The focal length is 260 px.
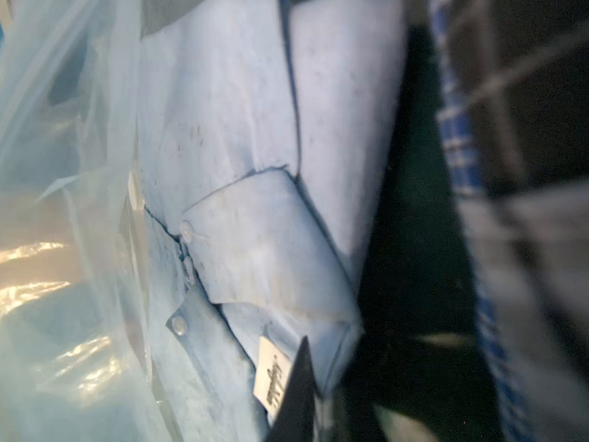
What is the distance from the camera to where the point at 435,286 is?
0.218 ft

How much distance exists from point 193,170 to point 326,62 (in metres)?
0.08

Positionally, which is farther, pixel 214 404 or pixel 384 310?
pixel 214 404

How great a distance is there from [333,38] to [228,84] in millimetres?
45

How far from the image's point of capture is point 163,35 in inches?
4.78

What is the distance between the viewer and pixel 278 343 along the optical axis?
0.318 ft

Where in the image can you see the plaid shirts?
(585, 226)

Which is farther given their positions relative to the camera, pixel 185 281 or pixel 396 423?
pixel 185 281

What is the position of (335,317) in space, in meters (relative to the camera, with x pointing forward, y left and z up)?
(0.078, -0.013, -0.027)

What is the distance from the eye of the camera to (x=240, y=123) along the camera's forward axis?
0.295ft

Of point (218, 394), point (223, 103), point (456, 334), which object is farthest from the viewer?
point (218, 394)

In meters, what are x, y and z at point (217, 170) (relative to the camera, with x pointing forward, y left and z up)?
(0.106, 0.030, 0.019)

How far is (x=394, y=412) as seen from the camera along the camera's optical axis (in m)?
0.08

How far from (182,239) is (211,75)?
81mm

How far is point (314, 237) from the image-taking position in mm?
80

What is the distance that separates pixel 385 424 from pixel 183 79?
0.14m

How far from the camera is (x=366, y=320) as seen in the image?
8.5 centimetres

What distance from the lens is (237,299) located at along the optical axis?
0.377ft

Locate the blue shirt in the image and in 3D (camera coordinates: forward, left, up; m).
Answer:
[232, 106], at (0.091, 0.021, 0.037)
